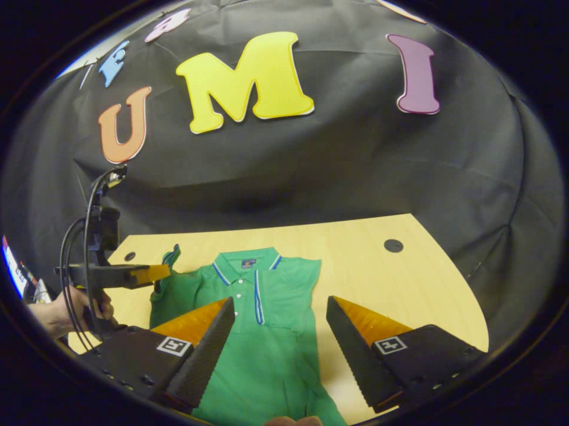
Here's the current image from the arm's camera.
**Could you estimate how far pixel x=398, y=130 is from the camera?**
approx. 378 mm

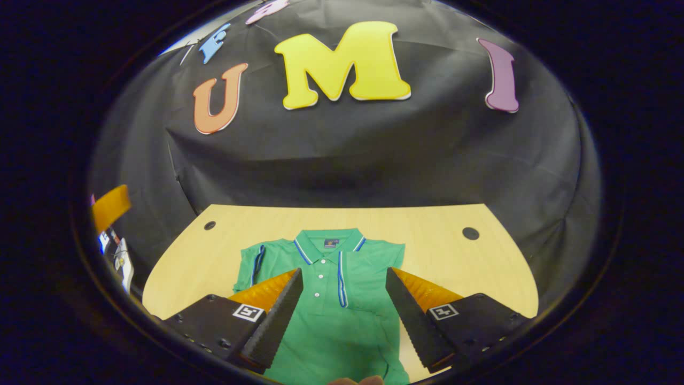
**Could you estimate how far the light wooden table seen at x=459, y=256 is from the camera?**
approx. 298 mm

